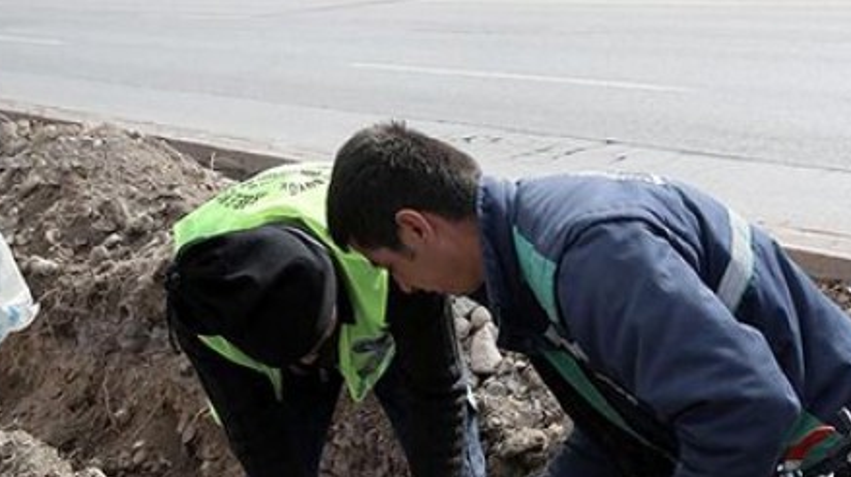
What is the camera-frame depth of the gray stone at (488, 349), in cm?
417.2
